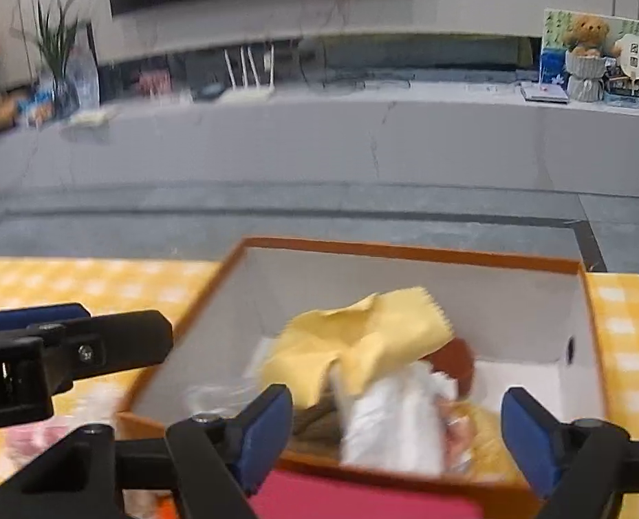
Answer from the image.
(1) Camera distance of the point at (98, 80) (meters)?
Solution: Maybe 2.099 meters.
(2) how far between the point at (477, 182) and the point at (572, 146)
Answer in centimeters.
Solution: The distance is about 34.5 centimeters.
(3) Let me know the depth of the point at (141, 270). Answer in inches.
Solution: 25.5 inches or so.
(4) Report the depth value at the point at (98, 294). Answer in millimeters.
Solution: Roughly 617 millimeters.
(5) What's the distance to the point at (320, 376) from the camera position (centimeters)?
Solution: 28.5 centimeters or so.
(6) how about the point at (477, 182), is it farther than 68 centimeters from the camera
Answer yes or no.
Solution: yes
